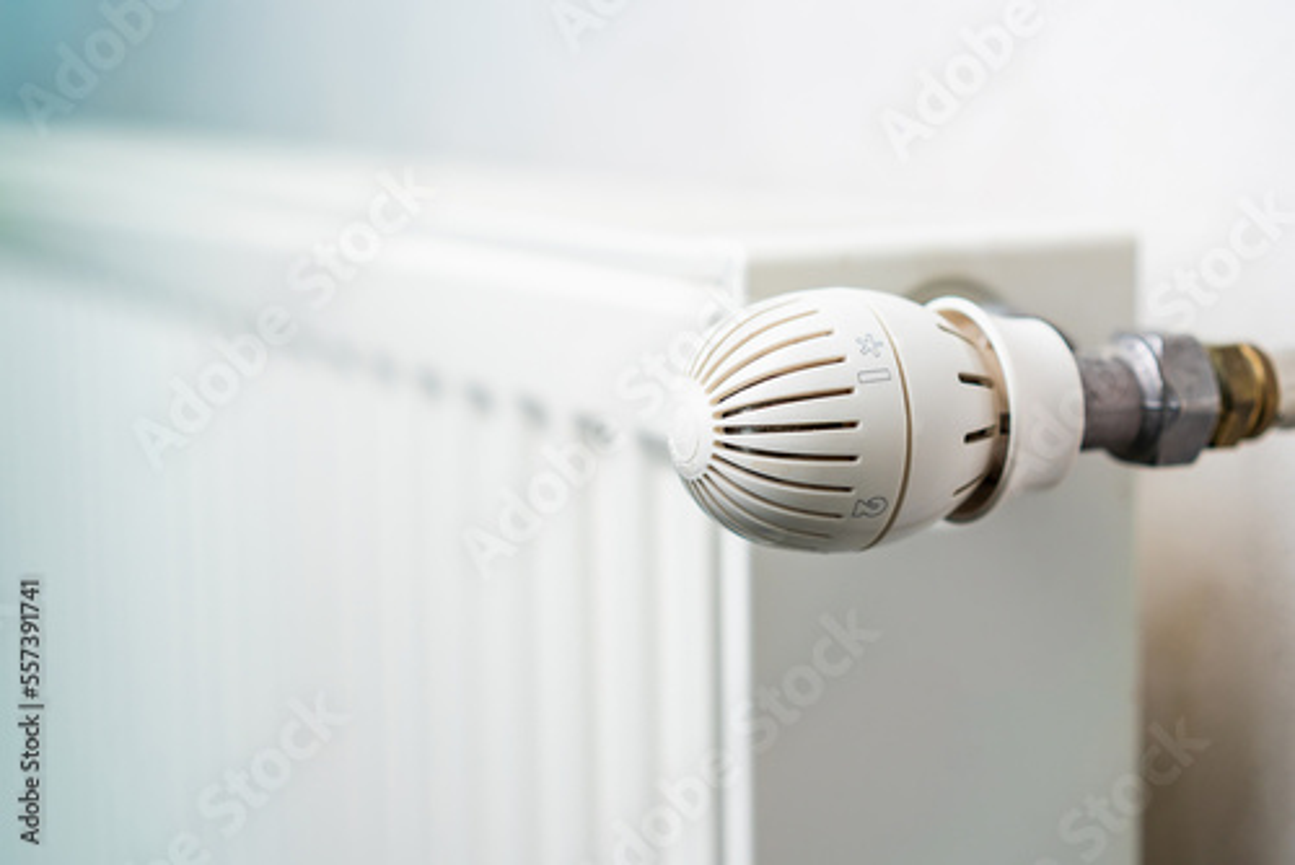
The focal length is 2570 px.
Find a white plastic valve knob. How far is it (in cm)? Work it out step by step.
Pixel: (874, 418)
Endpoints: (672, 438), (1081, 397)
Size in the image = sqrt((1081 - 672)^2 + (438 - 397)^2) = 411 px
True size: about 8.0 cm
Depth = focal length * true size / size in the image = 2570 * 8.0 / 411 = 50.0 cm
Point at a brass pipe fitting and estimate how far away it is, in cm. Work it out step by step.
Pixel: (1244, 394)
Endpoints: (1244, 345), (1244, 438)
Size in the image = 438 - 345 = 93 px
True size: about 2.2 cm
Depth = focal length * true size / size in the image = 2570 * 2.2 / 93 = 60.8 cm
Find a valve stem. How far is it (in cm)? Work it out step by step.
Pixel: (1177, 397)
Endpoints: (1086, 402), (1288, 389)
Size in the image = sqrt((1288 - 1086)^2 + (402 - 389)^2) = 202 px
True size: about 4.6 cm
Depth = focal length * true size / size in the image = 2570 * 4.6 / 202 = 58.5 cm
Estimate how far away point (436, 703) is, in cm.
78.1
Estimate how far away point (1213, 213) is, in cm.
68.4
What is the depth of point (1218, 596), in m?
0.691
